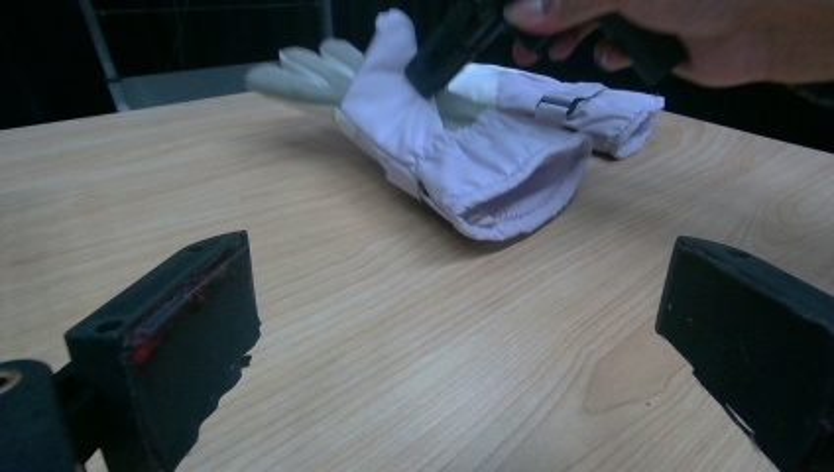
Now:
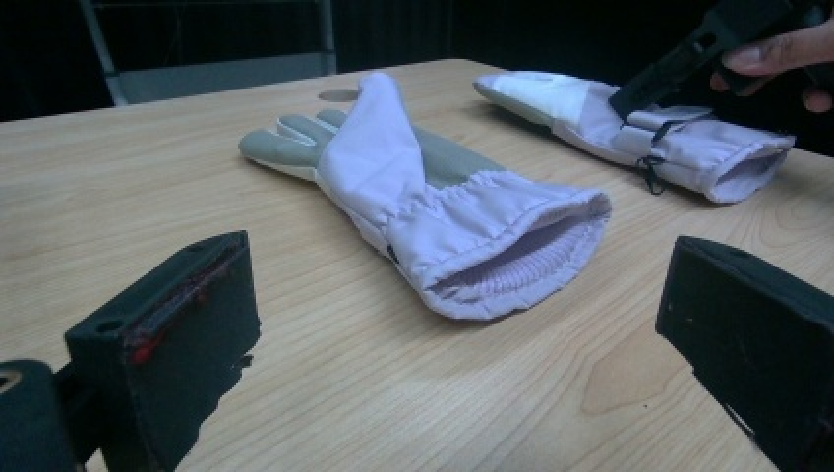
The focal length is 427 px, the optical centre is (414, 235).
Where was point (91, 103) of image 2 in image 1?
[94, 109]
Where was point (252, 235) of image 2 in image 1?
[253, 236]
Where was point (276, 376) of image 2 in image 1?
[279, 378]
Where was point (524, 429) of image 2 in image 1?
[526, 428]
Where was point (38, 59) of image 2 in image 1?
[41, 66]
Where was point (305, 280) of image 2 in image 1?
[308, 282]
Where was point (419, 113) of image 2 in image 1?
hidden
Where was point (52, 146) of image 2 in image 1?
[55, 152]
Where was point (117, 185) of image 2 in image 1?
[120, 190]
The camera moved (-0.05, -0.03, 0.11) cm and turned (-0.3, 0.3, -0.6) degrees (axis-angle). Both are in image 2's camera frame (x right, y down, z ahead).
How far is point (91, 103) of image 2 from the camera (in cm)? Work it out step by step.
Match in image 1: (94, 109)
Lens distortion: small
Corrected for the turn = (94, 109) rotated by (0.3, -0.3, 0.6) degrees = (91, 103)
Disparity in x = 91 - 91 = 0 px, too small to triangulate
Depth by eye ≈ 113.8 cm
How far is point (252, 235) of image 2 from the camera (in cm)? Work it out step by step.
Match in image 1: (253, 236)
Lens distortion: small
Corrected for the turn = (253, 236) rotated by (0.3, -0.3, 0.6) degrees = (250, 232)
Disparity in y = 232 - 235 = -3 px, too small to triangulate
Depth by eye ≈ 23.5 cm
